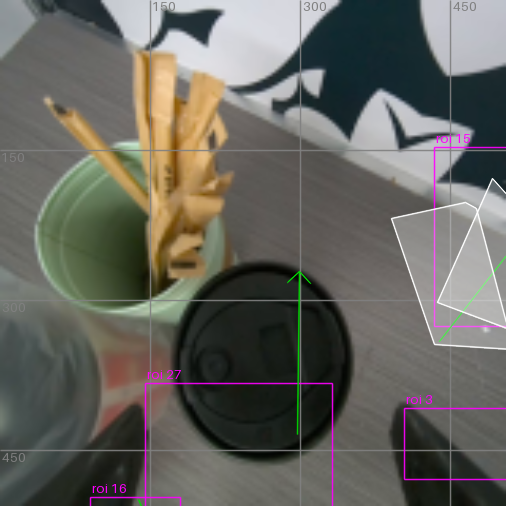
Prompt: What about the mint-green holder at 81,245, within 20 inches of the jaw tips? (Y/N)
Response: Y.

